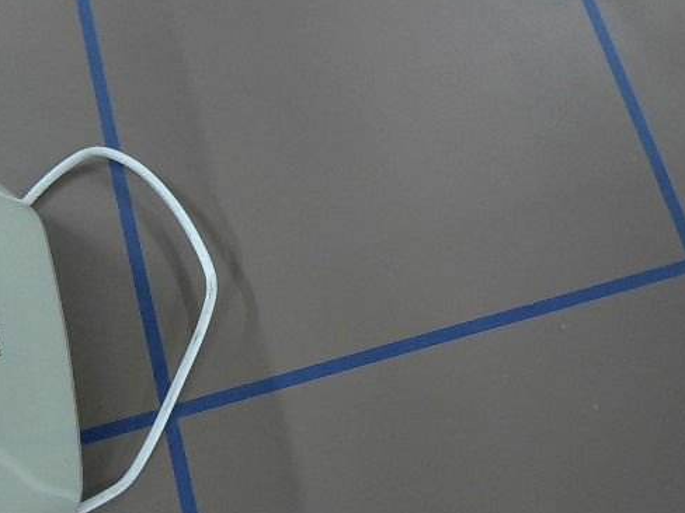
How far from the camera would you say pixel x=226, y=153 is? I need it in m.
0.498
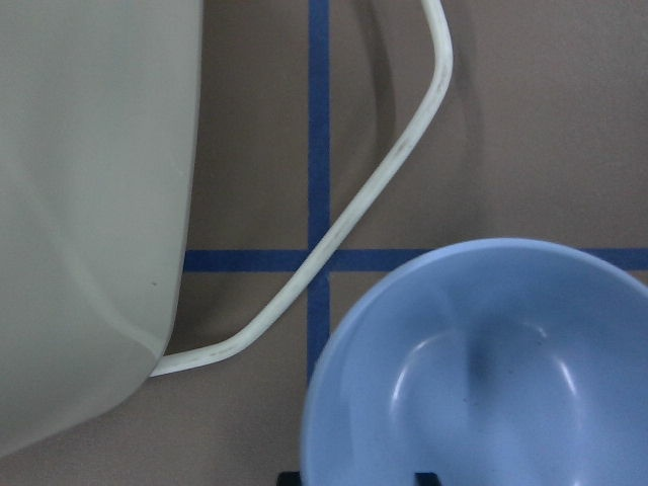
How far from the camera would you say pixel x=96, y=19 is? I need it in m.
0.115
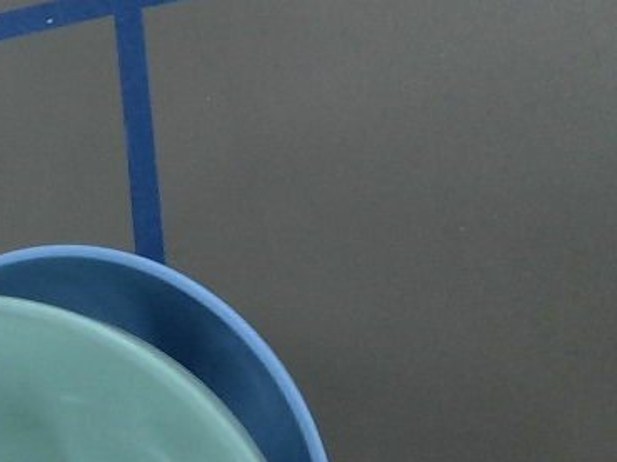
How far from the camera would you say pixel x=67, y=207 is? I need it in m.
0.251
